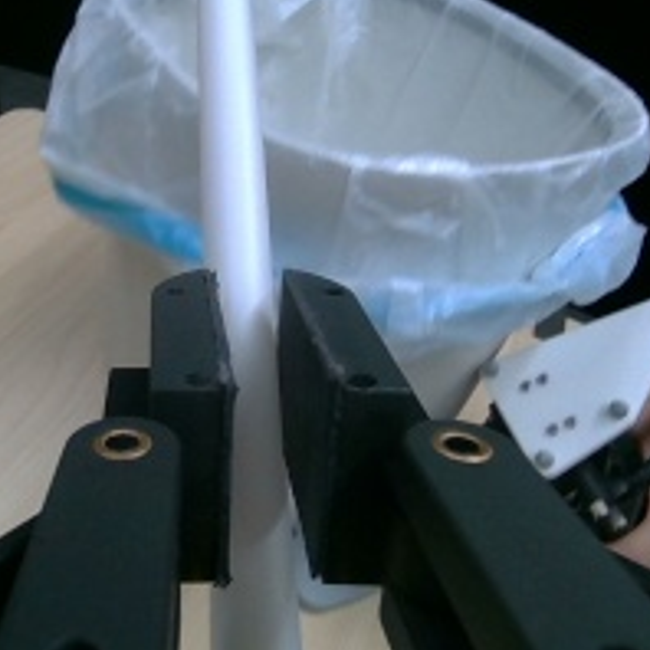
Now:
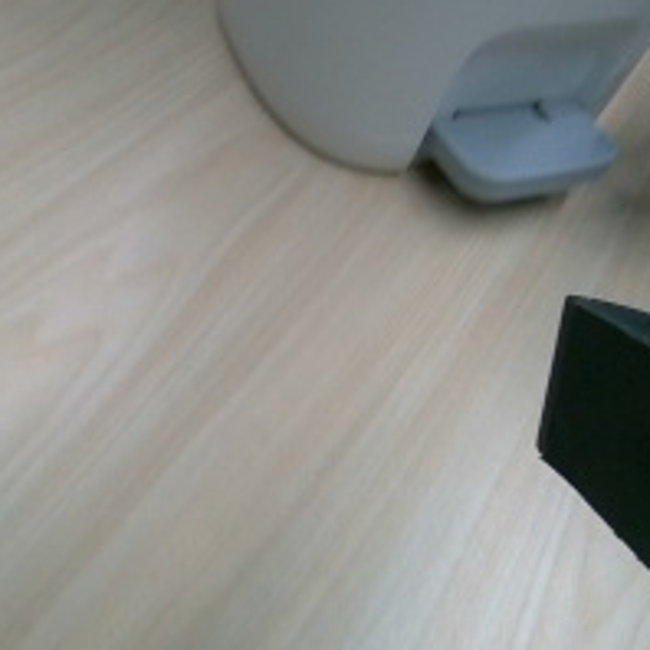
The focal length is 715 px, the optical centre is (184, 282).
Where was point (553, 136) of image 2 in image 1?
hidden
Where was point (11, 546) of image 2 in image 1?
out of view
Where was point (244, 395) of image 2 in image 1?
out of view
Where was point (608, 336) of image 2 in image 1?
on the gripper
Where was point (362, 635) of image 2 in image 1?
out of view
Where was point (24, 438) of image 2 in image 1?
out of view
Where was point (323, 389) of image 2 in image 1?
out of view
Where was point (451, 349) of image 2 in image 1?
out of view
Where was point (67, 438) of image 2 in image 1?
out of view
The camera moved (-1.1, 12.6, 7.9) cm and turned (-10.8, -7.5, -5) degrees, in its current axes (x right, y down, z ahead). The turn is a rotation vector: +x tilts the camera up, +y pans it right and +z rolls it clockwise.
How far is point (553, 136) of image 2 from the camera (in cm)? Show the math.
Same point in image 1: hidden, so can't triangulate
Depth: about 28.0 cm
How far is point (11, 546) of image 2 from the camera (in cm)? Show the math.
Same point in image 1: out of view, so can't triangulate
Depth: about 19.5 cm
